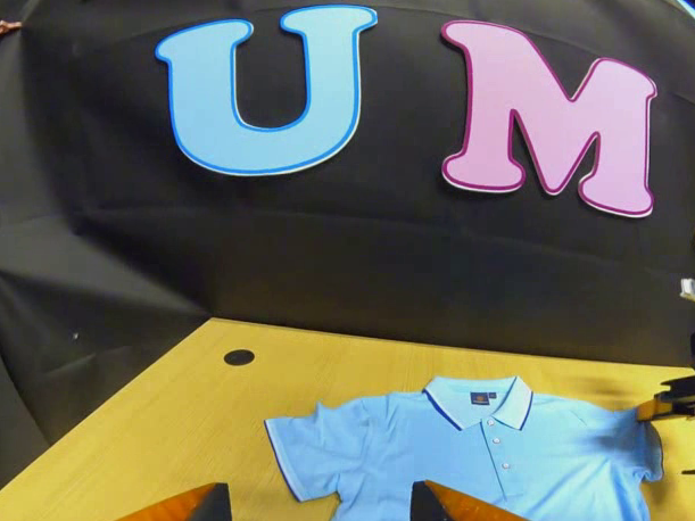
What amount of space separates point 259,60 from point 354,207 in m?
0.29

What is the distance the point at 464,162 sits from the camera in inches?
18.09

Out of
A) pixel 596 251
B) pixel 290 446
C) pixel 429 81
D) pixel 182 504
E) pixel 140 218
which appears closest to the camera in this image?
pixel 182 504

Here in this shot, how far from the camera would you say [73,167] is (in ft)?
1.69

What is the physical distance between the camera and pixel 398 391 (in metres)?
0.49

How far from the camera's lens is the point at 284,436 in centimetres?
38.2

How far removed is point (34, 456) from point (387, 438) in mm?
718

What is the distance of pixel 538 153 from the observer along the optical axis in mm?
438

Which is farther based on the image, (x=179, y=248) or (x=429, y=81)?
(x=179, y=248)

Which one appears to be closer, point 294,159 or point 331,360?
point 294,159

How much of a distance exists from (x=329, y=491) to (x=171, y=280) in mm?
506

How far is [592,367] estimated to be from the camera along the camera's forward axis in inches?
21.02

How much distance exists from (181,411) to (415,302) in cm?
40.0

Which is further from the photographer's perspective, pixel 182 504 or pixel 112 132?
pixel 112 132

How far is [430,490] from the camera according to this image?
0.391 ft

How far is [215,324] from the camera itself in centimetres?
67.1

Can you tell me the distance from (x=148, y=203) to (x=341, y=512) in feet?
1.87

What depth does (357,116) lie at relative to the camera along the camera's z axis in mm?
458

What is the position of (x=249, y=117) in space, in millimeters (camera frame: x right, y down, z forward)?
(-131, -234, 471)

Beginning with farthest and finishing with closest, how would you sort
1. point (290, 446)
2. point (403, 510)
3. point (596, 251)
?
point (596, 251)
point (290, 446)
point (403, 510)

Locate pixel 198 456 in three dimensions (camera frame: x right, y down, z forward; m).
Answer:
(-0.167, 0.241, 0.330)

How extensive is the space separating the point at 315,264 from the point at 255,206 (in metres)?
0.14

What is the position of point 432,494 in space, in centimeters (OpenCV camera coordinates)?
(3.6, 10.3, 11.6)
